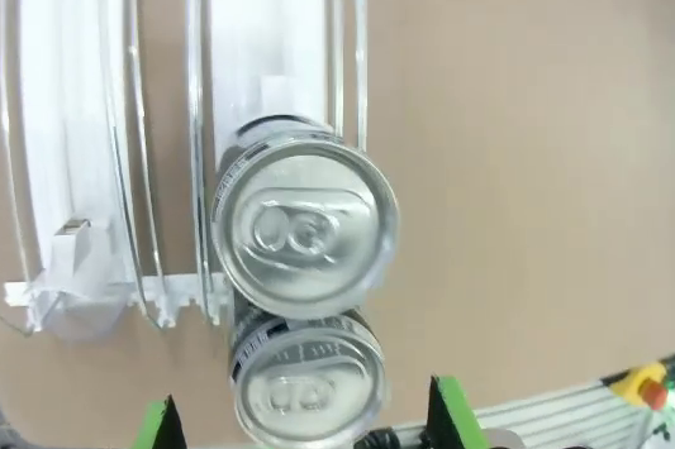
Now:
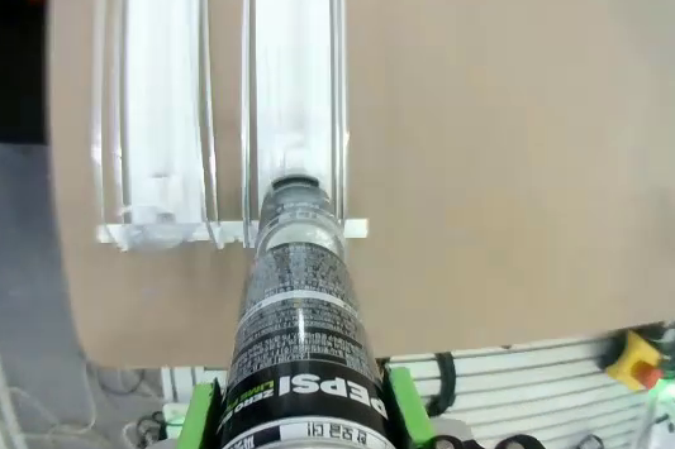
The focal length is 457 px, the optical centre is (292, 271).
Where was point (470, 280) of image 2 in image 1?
[496, 333]
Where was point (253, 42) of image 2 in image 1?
[209, 8]
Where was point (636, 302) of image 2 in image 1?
[664, 337]
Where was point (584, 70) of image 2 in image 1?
[649, 69]
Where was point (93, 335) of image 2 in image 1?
[17, 413]
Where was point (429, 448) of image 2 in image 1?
on the gripper
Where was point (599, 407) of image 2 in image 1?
[596, 419]
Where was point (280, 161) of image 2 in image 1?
hidden
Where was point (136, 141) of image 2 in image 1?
[37, 166]
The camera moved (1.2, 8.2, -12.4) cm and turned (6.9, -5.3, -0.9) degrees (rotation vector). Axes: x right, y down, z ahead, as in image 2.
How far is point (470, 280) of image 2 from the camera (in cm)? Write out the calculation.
Same point in image 1: (496, 333)
Lens distortion: too large to triangulate
Depth ~ 43.4 cm
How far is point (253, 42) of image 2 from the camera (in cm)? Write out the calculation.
Same point in image 1: (209, 8)
Lens distortion: too large to triangulate
Depth ~ 36.3 cm
